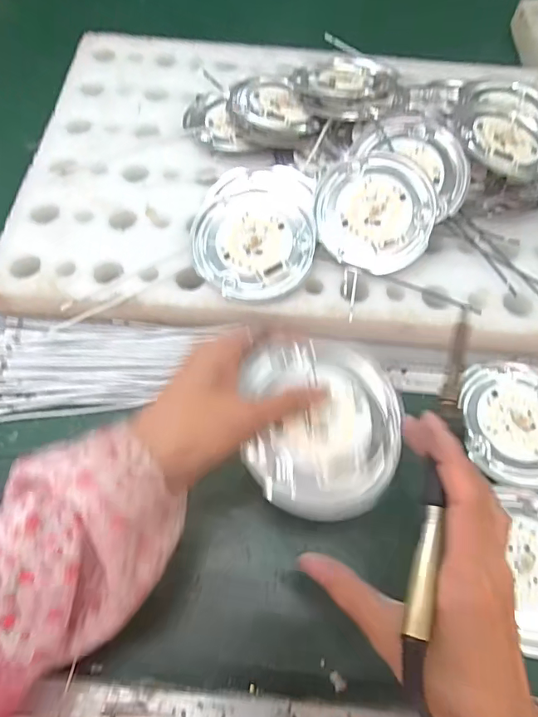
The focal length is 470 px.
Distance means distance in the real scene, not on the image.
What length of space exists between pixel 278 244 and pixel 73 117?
0.901ft

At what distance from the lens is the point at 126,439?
0.766 feet

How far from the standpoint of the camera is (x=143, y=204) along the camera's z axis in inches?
17.14

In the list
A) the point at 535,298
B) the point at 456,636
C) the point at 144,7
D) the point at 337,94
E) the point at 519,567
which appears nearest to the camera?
the point at 456,636

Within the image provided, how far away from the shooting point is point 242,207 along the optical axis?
409 millimetres

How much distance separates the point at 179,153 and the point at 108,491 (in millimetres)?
370

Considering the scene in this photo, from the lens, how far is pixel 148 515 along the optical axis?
8.87 inches

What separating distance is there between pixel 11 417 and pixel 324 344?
9.92 inches

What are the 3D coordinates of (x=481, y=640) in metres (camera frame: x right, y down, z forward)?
(0.099, 0.131, 0.219)

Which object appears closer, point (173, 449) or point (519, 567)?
point (173, 449)

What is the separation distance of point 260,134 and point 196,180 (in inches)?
3.02

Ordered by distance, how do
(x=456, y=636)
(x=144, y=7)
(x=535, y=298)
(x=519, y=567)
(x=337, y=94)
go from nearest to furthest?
(x=456, y=636)
(x=519, y=567)
(x=535, y=298)
(x=337, y=94)
(x=144, y=7)

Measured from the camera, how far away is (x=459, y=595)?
0.727 feet

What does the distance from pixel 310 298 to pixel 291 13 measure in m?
0.633

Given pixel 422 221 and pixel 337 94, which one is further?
pixel 337 94

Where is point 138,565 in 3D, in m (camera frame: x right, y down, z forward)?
(-0.063, 0.099, 0.226)

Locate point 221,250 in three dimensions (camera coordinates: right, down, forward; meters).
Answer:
(-0.040, -0.091, 0.396)

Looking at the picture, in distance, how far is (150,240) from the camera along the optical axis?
0.415 m

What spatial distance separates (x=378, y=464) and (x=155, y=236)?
0.907 feet

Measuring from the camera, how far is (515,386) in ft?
1.279

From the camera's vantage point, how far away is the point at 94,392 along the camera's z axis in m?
0.377

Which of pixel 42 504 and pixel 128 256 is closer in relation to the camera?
pixel 42 504

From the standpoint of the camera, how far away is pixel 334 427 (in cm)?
28.3
